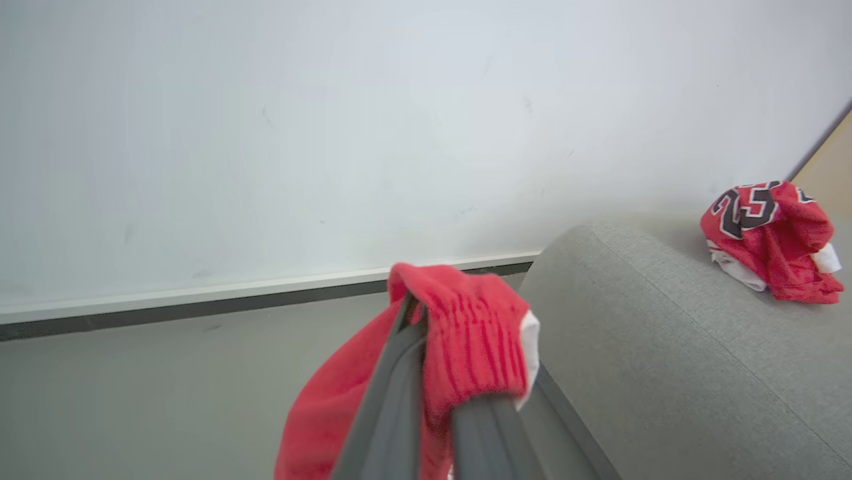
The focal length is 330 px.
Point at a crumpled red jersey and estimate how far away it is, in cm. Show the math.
Location: (772, 241)
Edge pixels: (761, 182), (778, 299)
Span in pixels = sqrt((778 - 761)^2 + (299 - 182)^2) = 118 px
Actual span: about 13.9 cm
Depth = focal length * actual span / span in pixels = 330 * 13.9 / 118 = 38.9 cm
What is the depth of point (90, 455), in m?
0.403
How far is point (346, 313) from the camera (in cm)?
68.5
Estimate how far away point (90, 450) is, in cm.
40.7
